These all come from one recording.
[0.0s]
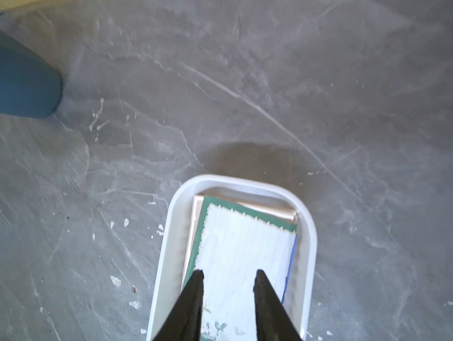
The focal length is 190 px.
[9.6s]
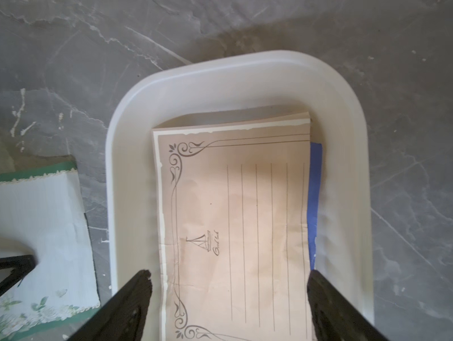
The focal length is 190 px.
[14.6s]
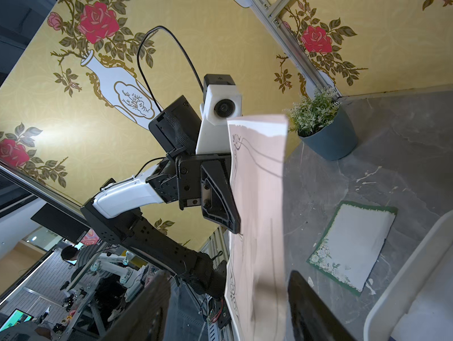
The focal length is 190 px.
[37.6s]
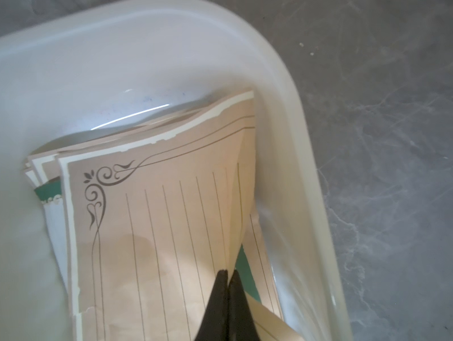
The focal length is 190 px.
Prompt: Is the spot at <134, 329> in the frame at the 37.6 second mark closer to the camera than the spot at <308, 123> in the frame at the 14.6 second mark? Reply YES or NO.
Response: YES

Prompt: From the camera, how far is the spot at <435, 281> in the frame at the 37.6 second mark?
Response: 14.6 cm

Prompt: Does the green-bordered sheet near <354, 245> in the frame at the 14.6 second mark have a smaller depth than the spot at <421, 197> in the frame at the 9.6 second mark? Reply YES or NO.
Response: NO

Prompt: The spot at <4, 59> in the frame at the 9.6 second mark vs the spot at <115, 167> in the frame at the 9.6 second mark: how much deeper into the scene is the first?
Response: 10.9 cm

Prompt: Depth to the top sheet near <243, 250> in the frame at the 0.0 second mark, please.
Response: 21.1 cm

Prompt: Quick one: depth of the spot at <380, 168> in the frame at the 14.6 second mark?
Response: 45.2 cm

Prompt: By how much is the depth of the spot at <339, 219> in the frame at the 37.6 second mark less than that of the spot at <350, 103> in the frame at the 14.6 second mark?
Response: 54.3 cm

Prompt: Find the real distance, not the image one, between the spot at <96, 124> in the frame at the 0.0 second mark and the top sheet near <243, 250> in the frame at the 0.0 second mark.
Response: 34.4 cm

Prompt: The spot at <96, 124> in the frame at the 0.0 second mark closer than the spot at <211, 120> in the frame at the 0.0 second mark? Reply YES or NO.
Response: NO

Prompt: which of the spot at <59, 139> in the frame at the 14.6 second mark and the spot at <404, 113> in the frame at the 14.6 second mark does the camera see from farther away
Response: The spot at <59, 139> in the frame at the 14.6 second mark

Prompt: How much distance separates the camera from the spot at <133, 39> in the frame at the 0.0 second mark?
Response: 35.8 cm

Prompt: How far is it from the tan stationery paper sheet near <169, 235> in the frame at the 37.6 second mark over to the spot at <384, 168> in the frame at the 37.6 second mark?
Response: 15.7 cm

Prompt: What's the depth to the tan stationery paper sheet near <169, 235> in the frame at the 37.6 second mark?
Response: 12.8 cm

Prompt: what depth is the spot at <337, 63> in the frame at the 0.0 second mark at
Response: 26.3 cm

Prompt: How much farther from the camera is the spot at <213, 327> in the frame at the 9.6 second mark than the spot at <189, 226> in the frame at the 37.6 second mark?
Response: 4.3 cm

